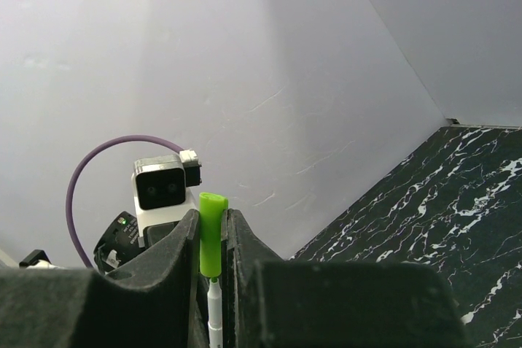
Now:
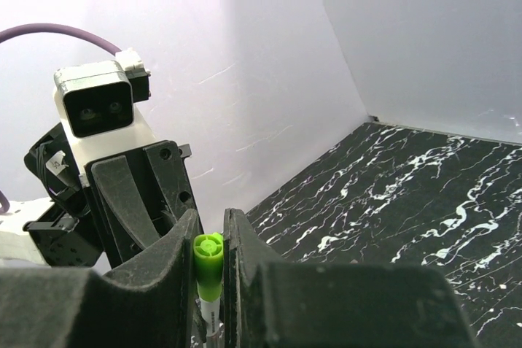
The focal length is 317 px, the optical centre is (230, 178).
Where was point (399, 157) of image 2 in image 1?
[488, 164]
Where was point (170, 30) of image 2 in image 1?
[218, 64]
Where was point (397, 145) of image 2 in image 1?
[485, 149]
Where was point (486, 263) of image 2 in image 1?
out of view
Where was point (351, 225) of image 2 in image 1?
[434, 248]
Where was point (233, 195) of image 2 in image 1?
[298, 220]
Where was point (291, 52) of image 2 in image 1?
[344, 65]
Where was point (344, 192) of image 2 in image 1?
[422, 210]
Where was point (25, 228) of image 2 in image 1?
hidden
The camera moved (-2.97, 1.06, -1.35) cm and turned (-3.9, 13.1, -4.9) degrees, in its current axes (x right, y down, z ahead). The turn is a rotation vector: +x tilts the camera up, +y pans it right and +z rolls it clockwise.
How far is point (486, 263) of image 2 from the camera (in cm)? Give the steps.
Match in image 1: out of view, so can't triangulate
Depth ≈ 40.8 cm
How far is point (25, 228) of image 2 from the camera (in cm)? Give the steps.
Match in image 1: hidden, so can't triangulate
Depth ≈ 32.0 cm
